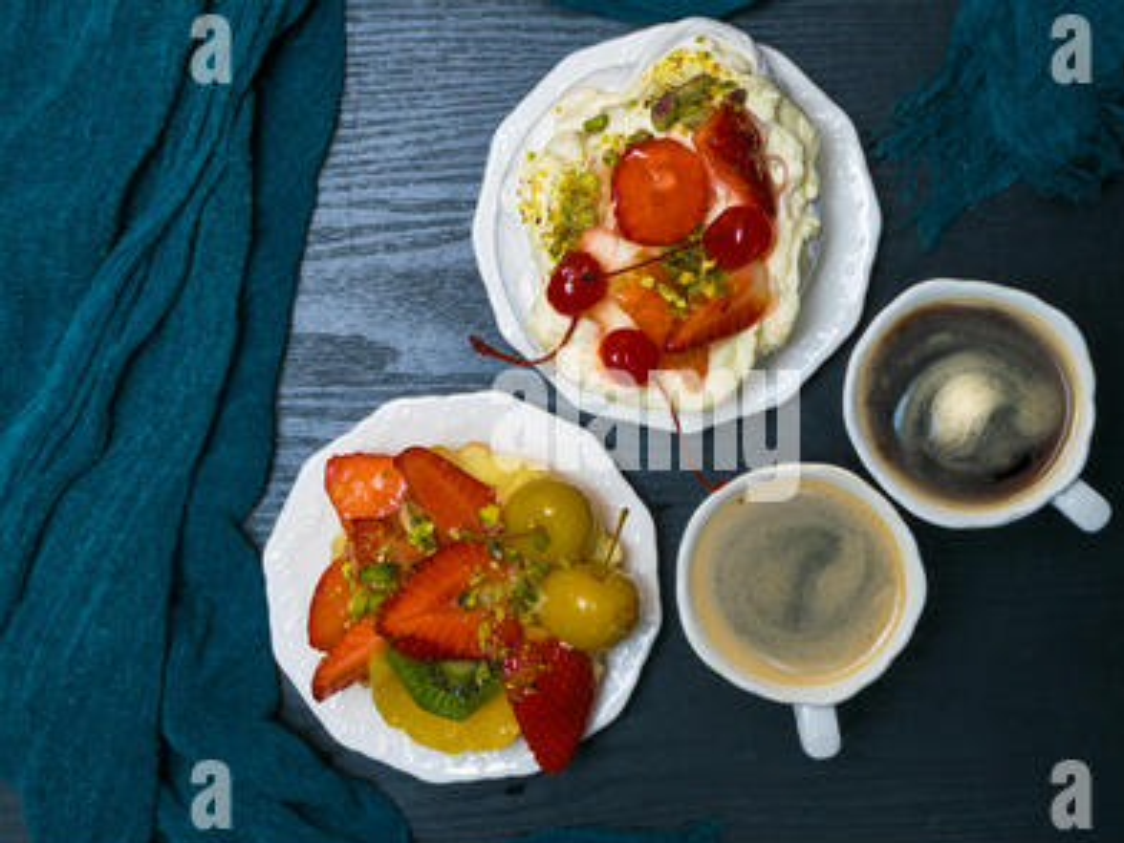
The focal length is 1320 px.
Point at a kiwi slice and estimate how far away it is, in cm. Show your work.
Location: (445, 683)
Edges: (394, 672), (494, 692)
Size in pixels = sqrt((494 - 394)^2 + (692 - 672)^2) = 102 px
Real size: about 3.7 cm
Depth = focal length * real size / size in pixels = 1320 * 3.7 / 102 = 47.9 cm
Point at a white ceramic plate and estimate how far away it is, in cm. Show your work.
Location: (832, 207)
Edges: (488, 164), (870, 268)
Size in pixels = sqrt((870 - 488)^2 + (268 - 164)^2) = 396 px
Real size: about 14.9 cm
Depth = focal length * real size / size in pixels = 1320 * 14.9 / 396 = 49.7 cm
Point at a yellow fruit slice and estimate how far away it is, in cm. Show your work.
Location: (437, 726)
Edges: (374, 692), (514, 741)
Size in pixels = sqrt((514 - 374)^2 + (741 - 692)^2) = 148 px
Real size: about 5.4 cm
Depth = focal length * real size / size in pixels = 1320 * 5.4 / 148 = 48.2 cm
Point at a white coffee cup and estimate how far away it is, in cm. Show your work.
Location: (827, 692)
Edges: (789, 465), (821, 758)
Size in pixels = sqrt((821 - 789)^2 + (758 - 465)^2) = 295 px
Real size: about 10.5 cm
Depth = focal length * real size / size in pixels = 1320 * 10.5 / 295 = 47.0 cm
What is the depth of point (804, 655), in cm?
49.2
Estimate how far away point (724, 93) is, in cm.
46.9
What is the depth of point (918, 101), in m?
0.51
